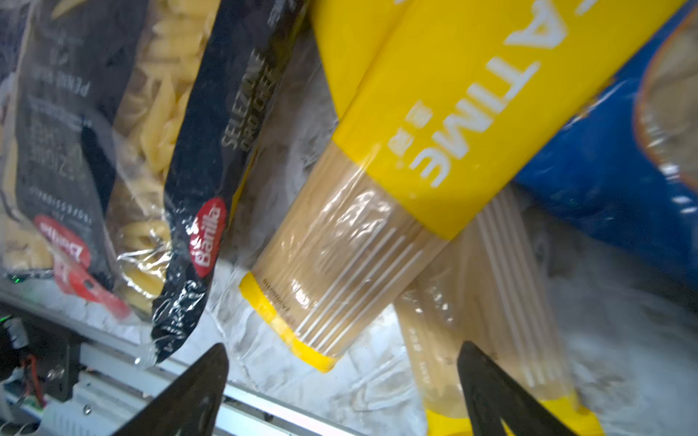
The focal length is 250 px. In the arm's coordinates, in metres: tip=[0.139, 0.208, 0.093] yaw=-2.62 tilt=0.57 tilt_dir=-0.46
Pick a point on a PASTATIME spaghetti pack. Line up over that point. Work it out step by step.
PASTATIME spaghetti pack: pixel (416, 132)
Where the gripper would land: (369, 310)
Offset right in the picture ≈ 0.027 m
Offset up in the picture ≈ 0.085 m
Picture right, in the arm's axes = (cos(yaw), sin(yaw)) = (cos(-2.62), sin(-2.62)) = (-0.867, -0.498)
Picture up, in the arm's axes = (-sin(yaw), cos(yaw)) = (0.498, -0.867)
Move = offset right × picture right + offset up × picture up = 0.027 × (-0.867, -0.498) + 0.085 × (0.498, -0.867) = (0.019, -0.087) m
New position = tip + move = (0.139, 0.208) + (0.019, -0.087) = (0.158, 0.121) m
Length of the move = √(0.019² + (-0.087)²) = 0.089 m
Lined up already (within 0.02 m)? 0.089 ≥ 0.02, so no
